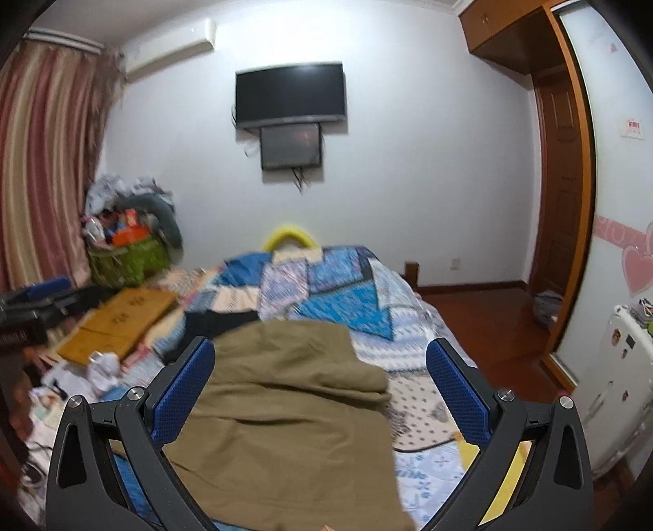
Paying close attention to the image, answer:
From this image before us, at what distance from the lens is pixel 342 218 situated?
1.707m

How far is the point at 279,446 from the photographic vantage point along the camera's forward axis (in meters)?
0.238

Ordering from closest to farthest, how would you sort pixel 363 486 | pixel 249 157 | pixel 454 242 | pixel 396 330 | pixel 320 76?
pixel 363 486 < pixel 396 330 < pixel 320 76 < pixel 249 157 < pixel 454 242

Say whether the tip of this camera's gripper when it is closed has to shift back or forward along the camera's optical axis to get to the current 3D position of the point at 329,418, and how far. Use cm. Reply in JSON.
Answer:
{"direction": "forward", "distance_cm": 16.5}

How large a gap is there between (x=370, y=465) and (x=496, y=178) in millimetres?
2134

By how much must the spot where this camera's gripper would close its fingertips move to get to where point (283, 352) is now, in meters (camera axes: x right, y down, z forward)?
(-0.064, 0.103, 0.286)

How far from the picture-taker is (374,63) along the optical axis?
1291 mm

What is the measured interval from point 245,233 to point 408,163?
1.253 meters

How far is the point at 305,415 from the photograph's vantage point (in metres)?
0.291

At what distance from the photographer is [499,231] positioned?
171.4 centimetres

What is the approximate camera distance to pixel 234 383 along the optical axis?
337mm

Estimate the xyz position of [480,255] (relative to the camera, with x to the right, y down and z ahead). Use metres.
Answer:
(1.340, -0.126, 1.794)

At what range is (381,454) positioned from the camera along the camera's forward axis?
0.253 m

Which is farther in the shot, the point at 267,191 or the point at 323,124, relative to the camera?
the point at 267,191

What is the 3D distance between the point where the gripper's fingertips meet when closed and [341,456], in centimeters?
20.9

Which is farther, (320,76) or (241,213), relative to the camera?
(241,213)

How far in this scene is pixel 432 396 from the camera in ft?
1.243

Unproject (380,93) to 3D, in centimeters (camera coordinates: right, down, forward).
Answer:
(42.2, -121.9, 138.0)

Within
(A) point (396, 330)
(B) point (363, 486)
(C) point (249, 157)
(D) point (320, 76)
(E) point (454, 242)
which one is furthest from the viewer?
(E) point (454, 242)

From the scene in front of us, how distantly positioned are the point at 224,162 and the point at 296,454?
5.826ft

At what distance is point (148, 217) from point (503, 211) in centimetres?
277.5

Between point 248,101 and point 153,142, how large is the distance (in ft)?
2.832

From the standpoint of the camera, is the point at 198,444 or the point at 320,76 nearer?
the point at 198,444

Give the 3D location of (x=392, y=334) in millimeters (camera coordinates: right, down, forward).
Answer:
(186, 162, 610)

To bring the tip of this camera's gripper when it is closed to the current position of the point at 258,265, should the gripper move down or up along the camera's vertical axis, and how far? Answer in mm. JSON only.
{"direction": "up", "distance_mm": 57}

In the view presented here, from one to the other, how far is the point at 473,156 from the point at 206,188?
201.1cm

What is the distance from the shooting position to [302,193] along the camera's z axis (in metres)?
1.649
